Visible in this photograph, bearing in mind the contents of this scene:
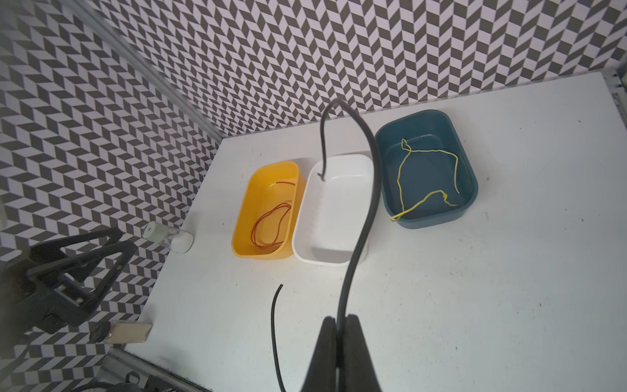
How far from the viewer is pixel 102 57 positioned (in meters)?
0.61

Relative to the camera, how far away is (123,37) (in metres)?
0.63

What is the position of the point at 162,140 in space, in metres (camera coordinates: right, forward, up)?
(-0.588, 0.752, 0.202)

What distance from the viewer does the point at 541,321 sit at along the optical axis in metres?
0.32

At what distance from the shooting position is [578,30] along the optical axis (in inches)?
15.89

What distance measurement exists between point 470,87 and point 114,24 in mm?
956

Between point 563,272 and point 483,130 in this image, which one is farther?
point 483,130

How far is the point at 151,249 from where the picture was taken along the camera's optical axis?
71.1 cm

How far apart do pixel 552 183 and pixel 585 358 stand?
0.26 m

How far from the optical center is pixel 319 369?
0.06 metres

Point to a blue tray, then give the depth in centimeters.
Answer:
(438, 217), 40.6 centimeters

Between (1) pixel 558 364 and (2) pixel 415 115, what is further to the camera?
(2) pixel 415 115

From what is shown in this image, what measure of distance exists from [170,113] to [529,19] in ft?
3.31

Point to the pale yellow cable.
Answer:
(399, 180)

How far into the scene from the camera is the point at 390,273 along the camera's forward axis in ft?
1.44

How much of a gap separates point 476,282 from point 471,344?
9.0cm

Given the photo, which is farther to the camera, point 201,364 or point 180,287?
point 180,287

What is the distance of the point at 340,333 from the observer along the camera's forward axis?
8.1 centimetres

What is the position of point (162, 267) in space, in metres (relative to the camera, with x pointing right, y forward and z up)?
(-0.580, 0.744, -0.205)
